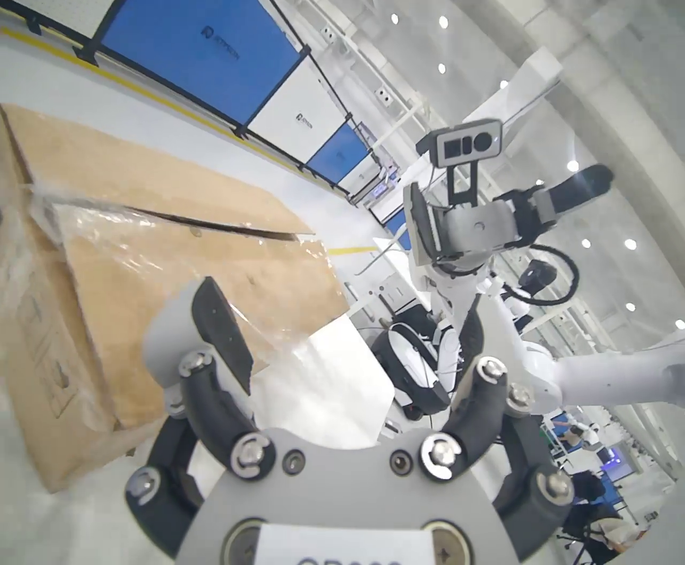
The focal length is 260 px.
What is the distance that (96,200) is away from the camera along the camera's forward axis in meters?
0.155

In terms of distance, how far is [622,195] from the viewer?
6.163 metres

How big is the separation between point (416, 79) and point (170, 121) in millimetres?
8067

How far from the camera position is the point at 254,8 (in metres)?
1.824

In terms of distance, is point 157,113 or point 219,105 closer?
point 157,113

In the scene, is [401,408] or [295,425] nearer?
[295,425]

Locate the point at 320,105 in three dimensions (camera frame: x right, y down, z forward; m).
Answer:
(-0.370, -2.238, 3.150)

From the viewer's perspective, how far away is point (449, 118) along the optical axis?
7483 millimetres

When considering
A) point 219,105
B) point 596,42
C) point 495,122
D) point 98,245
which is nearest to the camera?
point 98,245

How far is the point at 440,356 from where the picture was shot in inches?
74.43

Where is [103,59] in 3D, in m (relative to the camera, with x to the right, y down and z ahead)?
(-1.671, -1.512, 1.532)

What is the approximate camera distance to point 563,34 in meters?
5.145

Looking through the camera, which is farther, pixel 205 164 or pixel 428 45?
pixel 428 45

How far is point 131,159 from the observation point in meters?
0.210

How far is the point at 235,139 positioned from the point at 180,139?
1.008 metres

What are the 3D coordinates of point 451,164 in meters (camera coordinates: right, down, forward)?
(0.103, -0.120, 0.256)

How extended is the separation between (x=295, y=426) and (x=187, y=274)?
31.5 cm

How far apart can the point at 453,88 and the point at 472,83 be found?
524 millimetres

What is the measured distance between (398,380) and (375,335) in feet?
2.080

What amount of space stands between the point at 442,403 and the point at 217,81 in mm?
3231

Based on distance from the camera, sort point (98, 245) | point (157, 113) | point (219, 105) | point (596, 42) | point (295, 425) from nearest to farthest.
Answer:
1. point (98, 245)
2. point (295, 425)
3. point (157, 113)
4. point (219, 105)
5. point (596, 42)

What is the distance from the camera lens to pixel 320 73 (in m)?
2.732

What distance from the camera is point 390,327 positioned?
213.4cm
